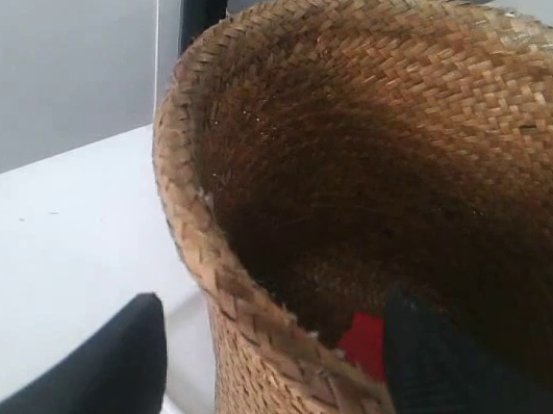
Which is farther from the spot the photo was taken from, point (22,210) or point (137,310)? point (22,210)
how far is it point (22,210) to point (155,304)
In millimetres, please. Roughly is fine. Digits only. 391
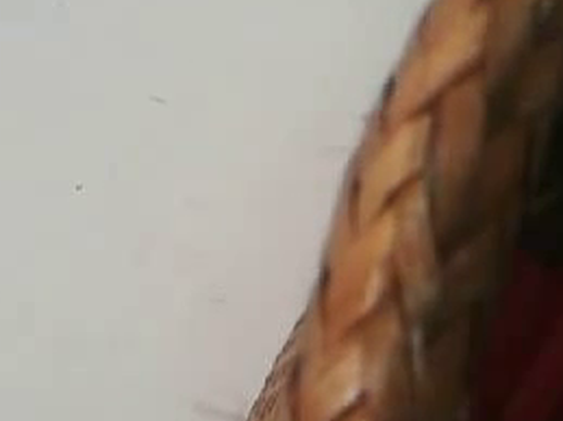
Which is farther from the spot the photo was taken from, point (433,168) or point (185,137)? point (185,137)
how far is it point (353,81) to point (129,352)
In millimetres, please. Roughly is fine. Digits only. 111
